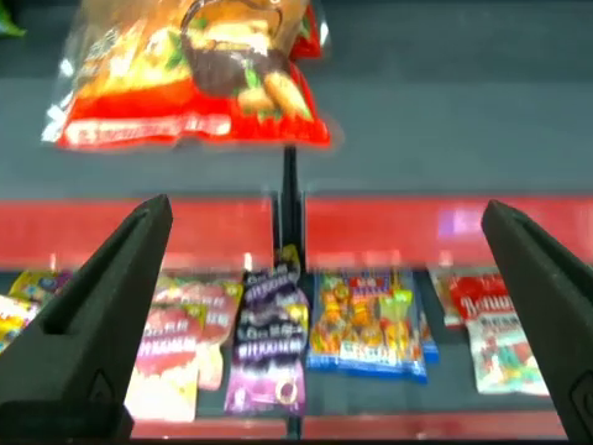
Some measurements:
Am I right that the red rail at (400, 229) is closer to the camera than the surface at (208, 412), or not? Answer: yes
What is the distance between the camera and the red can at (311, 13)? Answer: The camera can't see the red can from here.
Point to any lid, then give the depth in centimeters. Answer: The camera can't see the lid from here.
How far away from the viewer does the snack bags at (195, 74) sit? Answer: I'd say 22.2 cm.
